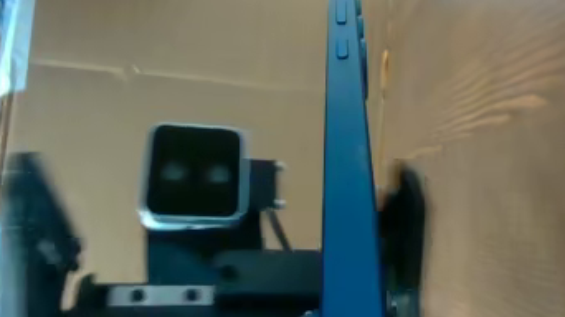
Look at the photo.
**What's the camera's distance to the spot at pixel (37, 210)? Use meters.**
roughly 0.156 meters

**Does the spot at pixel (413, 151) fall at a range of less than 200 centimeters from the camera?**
yes

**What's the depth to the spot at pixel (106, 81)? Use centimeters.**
roughly 87.7 centimeters

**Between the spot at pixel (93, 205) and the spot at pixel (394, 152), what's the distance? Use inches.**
roughly 18.4 inches

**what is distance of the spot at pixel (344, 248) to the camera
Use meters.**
roughly 0.085 meters

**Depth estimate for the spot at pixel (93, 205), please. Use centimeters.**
roughly 84.9 centimeters

